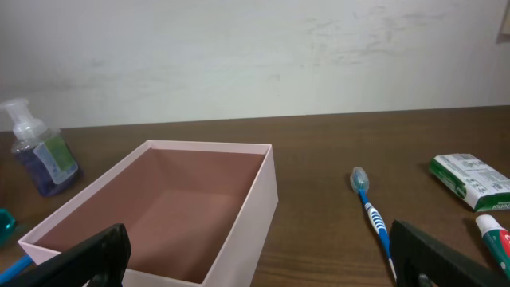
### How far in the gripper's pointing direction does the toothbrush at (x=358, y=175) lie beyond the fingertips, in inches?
9.3in

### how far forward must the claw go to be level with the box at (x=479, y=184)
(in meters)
0.186m

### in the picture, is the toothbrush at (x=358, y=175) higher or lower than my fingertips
higher

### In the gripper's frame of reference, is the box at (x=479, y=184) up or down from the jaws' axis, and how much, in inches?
3.9in down

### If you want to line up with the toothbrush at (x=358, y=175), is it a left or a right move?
right

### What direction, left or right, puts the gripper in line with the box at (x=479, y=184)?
right

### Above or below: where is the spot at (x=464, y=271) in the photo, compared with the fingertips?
below

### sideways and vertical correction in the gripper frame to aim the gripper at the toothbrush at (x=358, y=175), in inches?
5.8in right / 4.7in down

